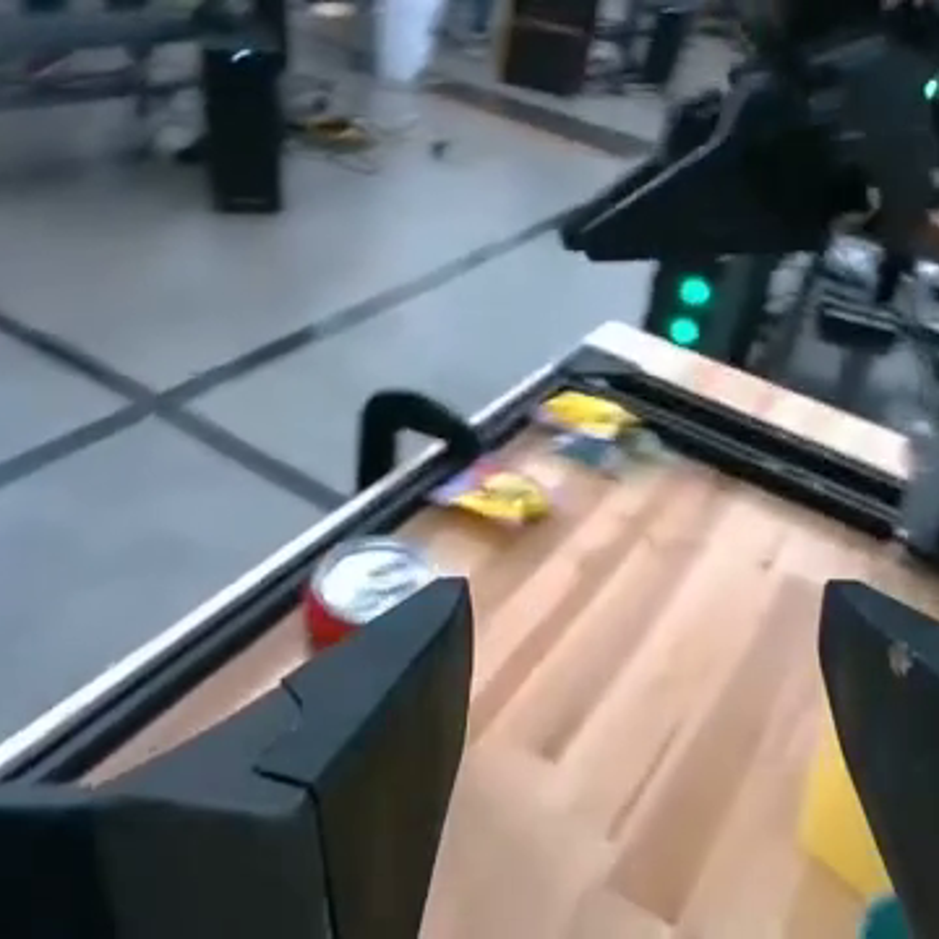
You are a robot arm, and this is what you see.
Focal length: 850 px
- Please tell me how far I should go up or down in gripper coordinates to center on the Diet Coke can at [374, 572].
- Down by 114 millimetres.
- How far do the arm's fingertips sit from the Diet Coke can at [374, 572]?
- Approximately 287 millimetres.
